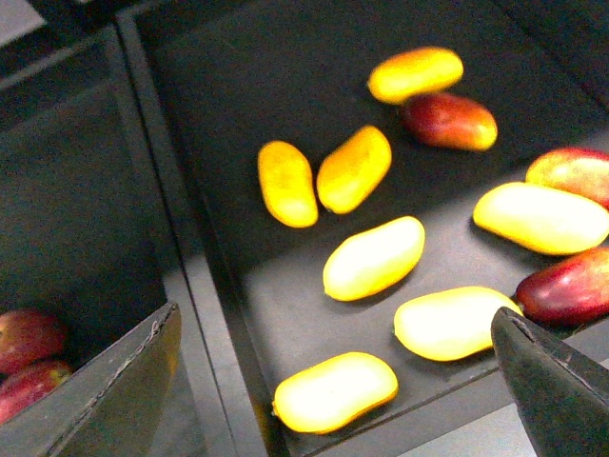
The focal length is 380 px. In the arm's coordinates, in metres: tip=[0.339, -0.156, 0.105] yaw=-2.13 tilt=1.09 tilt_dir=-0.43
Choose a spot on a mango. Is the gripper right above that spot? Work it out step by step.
Mango: at (373, 258)
Where the gripper would land: (386, 418)
Gap right in the picture ≈ 0.002 m
Gap up in the picture ≈ 0.146 m
Picture right, in the arm's axes = (cos(yaw), sin(yaw)) = (cos(-2.13), sin(-2.13)) = (-0.531, -0.848)
Picture up, in the arm's axes = (-sin(yaw), cos(yaw)) = (0.848, -0.531)
Move = gap right · picture right + gap up · picture up = 0.002 · (-0.531, -0.848) + 0.146 · (0.848, -0.531) = (0.123, -0.079) m
Goal = tip + move = (0.339, -0.156) + (0.123, -0.079) = (0.462, -0.235) m
Distance to move = √(0.123² + (-0.079)²) = 0.146 m
Lined up (within 0.02 m)? 0.146 ≥ 0.02, so no
